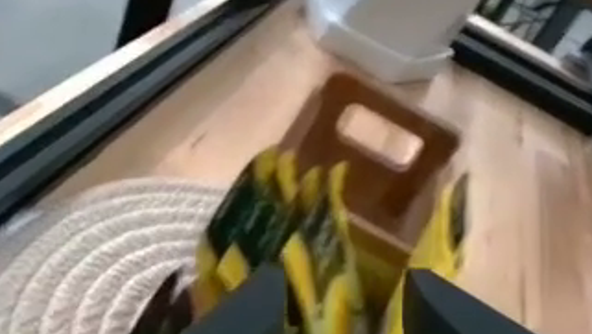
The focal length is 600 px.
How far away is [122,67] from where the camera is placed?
1.052 feet

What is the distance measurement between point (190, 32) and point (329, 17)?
0.131m

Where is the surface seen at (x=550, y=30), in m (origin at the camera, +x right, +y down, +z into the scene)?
(0.649, -0.347, 1.529)

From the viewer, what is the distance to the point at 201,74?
375 millimetres

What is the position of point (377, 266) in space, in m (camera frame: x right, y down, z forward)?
(0.030, 0.038, 0.224)

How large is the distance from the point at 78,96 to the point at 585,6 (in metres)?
1.462

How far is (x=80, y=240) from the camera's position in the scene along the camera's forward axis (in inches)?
9.13

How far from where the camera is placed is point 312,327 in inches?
6.51

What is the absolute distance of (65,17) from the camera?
1981 mm

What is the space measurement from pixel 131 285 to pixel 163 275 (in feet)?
0.043

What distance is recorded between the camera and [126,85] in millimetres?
311

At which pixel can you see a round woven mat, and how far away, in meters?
(59, 301), 0.208 meters

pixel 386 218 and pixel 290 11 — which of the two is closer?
pixel 386 218

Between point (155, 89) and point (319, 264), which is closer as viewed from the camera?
point (319, 264)

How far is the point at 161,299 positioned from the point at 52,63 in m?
1.794

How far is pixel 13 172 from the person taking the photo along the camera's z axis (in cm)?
23.4

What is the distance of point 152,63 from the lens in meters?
0.335

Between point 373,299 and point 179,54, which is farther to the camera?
point 179,54
